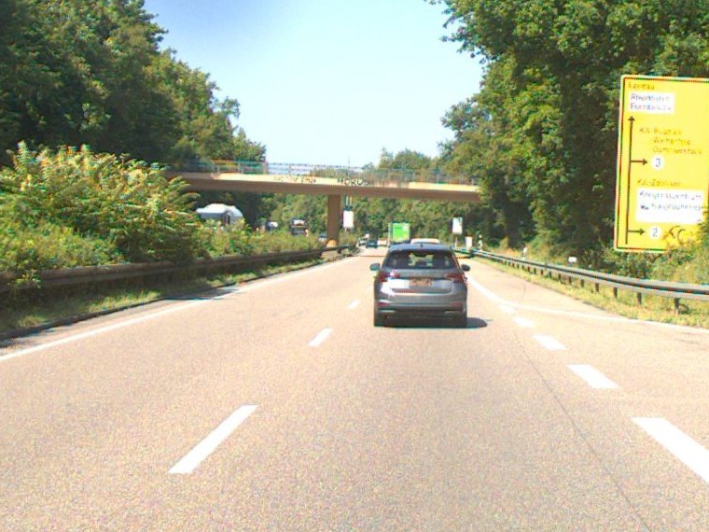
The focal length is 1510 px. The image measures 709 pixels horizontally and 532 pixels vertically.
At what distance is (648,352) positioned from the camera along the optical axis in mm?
20837

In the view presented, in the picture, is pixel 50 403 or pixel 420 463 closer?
pixel 420 463

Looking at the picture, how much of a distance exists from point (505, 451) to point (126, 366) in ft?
26.4

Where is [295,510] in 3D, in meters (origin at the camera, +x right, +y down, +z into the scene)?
(-0.33, 1.32, 8.65)

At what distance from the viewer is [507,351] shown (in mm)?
20866

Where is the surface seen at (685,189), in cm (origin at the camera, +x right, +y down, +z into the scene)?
(1038, -229, 4670)

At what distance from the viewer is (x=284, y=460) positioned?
1071 cm

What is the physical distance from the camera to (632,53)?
49.6m

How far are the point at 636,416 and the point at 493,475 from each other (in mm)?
3780

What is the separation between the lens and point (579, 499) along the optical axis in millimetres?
9010

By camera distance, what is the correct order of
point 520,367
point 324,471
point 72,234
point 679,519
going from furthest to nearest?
point 72,234, point 520,367, point 324,471, point 679,519

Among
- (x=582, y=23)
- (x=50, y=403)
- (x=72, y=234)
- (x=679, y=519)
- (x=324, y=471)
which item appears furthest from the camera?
(x=582, y=23)

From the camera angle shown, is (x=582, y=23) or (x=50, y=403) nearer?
(x=50, y=403)

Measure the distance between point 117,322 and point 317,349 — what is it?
6455mm

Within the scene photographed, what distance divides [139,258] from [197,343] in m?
15.4

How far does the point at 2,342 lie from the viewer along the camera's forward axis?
873 inches

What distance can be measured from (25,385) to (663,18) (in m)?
36.4

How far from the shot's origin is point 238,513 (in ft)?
27.7

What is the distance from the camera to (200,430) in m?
12.1

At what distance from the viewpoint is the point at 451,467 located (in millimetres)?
10274

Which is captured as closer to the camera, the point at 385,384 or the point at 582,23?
the point at 385,384

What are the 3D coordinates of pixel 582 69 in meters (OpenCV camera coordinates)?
(8.06, -6.62, 52.68)

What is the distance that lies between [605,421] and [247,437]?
3.22 meters
